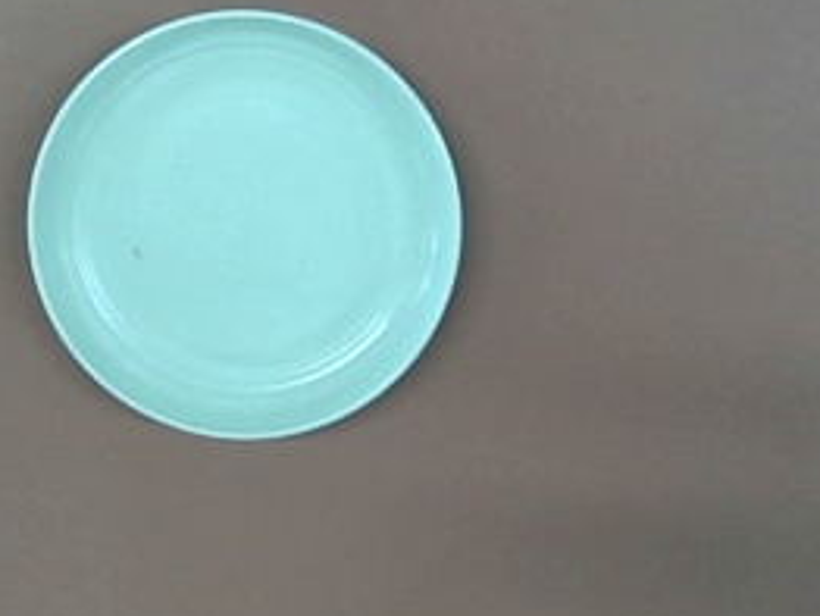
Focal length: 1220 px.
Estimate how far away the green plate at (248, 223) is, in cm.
56.1
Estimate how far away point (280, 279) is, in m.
0.583
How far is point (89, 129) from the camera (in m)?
0.557
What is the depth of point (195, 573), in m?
0.612
